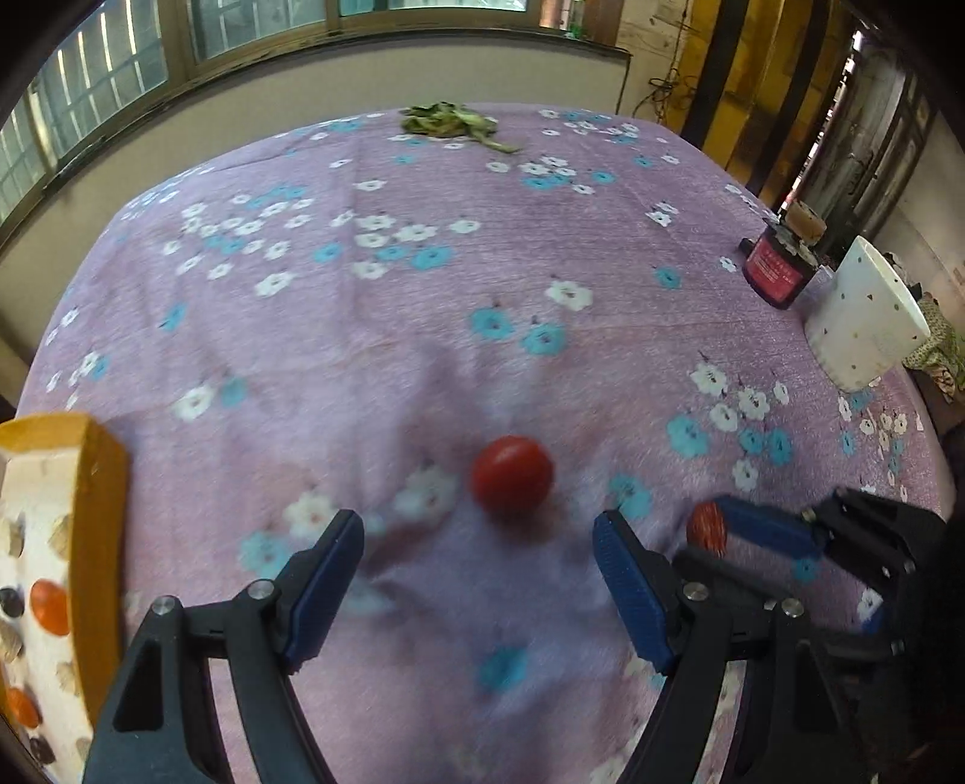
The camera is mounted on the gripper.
- Using the camera axes x right, y down, z forward, what are the x, y, z coordinates of the date in centimeters?
= 9.3, 4.7, 12.4
- Using the camera axes x right, y down, z forward, what are the x, y, z coordinates of the dark red jar in centimeters?
= 23.8, -11.4, 20.3
